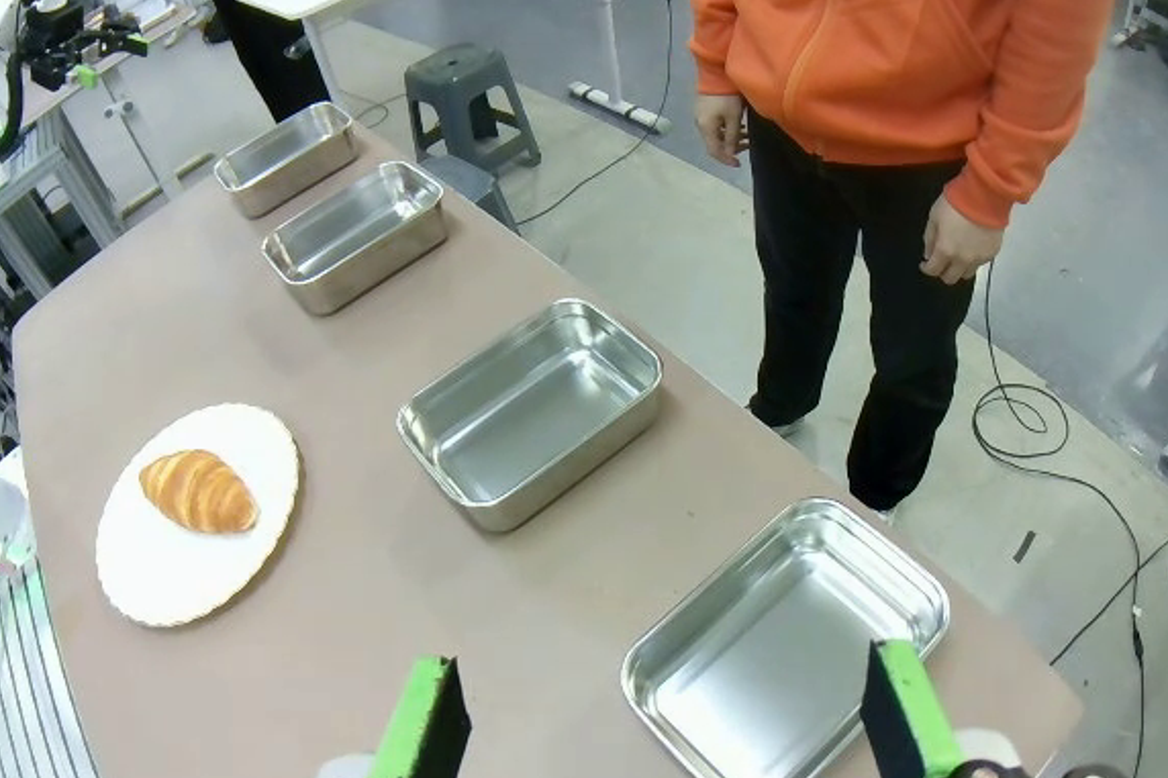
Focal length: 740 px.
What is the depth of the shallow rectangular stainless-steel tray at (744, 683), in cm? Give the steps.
Real span ≈ 18.4 cm
Opposite edges: (678, 757), (891, 545)
Span in pixels = √((891 − 678)² + (757 − 545)²) = 301 px
Depth = focal length × real span / span in pixels = 740 × 18.4 / 301 = 45.2 cm
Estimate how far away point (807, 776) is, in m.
0.371
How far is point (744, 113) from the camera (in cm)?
94.4
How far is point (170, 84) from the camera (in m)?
3.229
